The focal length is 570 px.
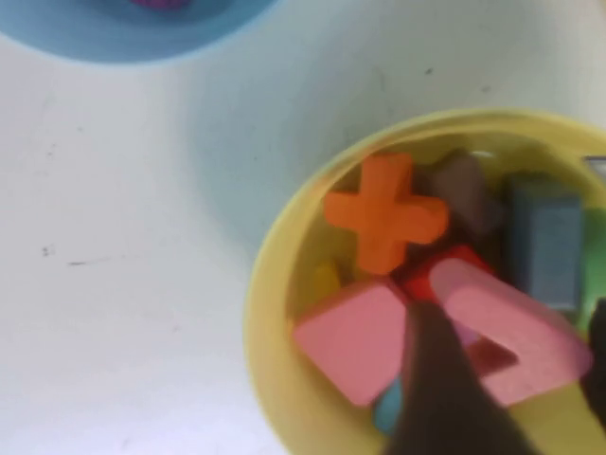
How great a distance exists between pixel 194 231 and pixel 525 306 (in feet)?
0.393

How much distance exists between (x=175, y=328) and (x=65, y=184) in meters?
0.065

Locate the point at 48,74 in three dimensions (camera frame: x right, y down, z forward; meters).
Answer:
(-0.082, -0.053, 0.192)

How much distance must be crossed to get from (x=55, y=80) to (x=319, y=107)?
0.290 feet

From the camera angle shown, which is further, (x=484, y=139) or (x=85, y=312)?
(x=85, y=312)

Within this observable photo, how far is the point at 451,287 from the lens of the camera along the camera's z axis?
114 mm

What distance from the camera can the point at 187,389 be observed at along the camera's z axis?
220mm

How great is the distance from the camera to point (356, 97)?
182 millimetres

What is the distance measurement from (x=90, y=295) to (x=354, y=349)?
103 millimetres

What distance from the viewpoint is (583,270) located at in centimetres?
16.6

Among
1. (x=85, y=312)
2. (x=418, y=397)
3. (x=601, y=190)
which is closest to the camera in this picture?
(x=418, y=397)

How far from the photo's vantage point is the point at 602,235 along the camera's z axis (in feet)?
0.532

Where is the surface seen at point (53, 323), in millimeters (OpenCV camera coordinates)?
(-92, 34, 219)

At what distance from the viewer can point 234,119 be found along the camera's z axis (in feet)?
0.618

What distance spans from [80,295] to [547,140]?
6.55 inches

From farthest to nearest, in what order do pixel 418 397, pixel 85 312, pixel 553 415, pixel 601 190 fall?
pixel 85 312 > pixel 553 415 > pixel 601 190 > pixel 418 397

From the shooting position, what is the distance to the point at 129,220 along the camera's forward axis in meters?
0.203

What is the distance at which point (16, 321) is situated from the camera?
0.220 meters

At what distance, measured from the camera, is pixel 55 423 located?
9.13 inches

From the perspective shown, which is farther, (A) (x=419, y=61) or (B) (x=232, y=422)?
(B) (x=232, y=422)

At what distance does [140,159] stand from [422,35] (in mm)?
100

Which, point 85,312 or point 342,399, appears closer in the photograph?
point 342,399

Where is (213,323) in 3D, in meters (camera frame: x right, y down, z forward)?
(-0.030, 0.033, 0.211)
